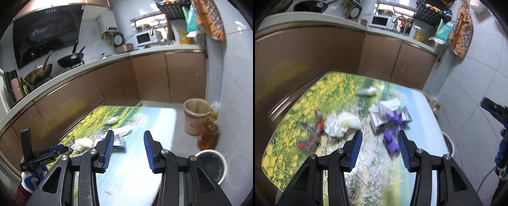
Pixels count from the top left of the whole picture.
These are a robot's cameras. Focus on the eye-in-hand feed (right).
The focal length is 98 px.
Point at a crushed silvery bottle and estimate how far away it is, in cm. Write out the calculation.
Position in the image: (366, 91)
Endpoints: (355, 93), (377, 90)
Size in pixels = √((377 - 355)² + (93 - 90)²) = 22 px
Actual size ≈ 9.2 cm
Distance from the camera = focal length × actual size / size in pixels = 98 × 9.2 / 22 = 41.0 cm
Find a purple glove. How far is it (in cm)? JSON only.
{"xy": [392, 139], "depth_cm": 23.1}
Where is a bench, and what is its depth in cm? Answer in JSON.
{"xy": [307, 101], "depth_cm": 28.4}
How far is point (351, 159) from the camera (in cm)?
7.1
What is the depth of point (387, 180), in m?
0.172
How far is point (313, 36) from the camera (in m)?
0.298
